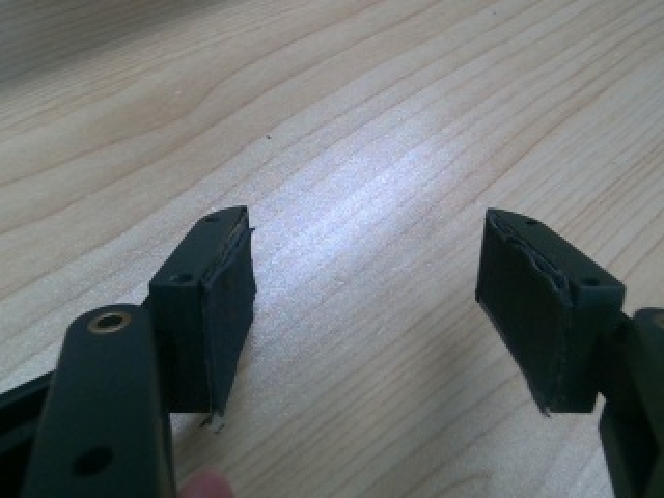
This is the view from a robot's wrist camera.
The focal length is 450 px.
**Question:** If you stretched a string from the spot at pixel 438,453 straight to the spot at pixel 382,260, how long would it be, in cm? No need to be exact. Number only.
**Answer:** 5

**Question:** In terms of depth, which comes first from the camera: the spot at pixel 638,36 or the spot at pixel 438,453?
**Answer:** spot at pixel 438,453

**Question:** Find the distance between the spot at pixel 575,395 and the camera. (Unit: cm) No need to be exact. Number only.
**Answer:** 8

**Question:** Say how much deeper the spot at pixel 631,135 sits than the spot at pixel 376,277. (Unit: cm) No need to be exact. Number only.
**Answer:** 4

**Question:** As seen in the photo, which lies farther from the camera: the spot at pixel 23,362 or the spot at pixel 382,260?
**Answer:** spot at pixel 382,260

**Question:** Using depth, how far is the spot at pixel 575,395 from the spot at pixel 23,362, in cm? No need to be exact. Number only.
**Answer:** 11

